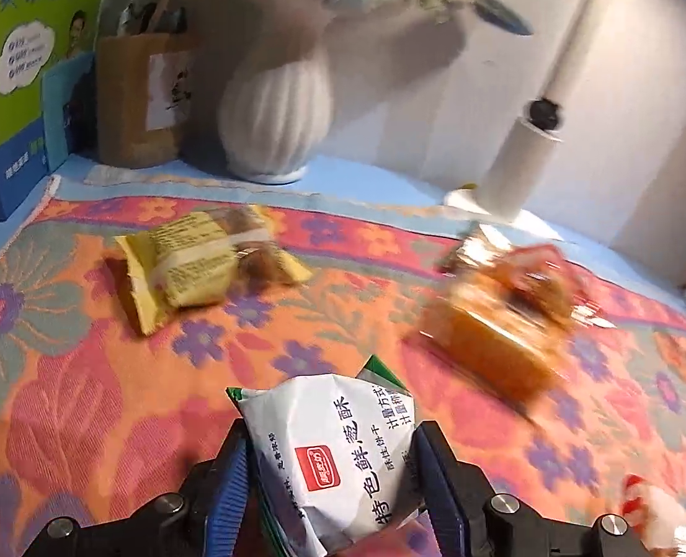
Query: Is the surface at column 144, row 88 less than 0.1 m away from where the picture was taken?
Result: No
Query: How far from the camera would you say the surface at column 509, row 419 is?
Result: ~0.179 m
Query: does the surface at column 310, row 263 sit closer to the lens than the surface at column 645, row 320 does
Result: Yes
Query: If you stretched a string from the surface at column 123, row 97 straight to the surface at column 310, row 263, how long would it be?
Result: ~0.218 m
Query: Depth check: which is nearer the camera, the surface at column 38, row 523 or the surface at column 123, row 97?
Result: The surface at column 38, row 523
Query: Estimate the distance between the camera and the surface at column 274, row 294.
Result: ~0.202 m
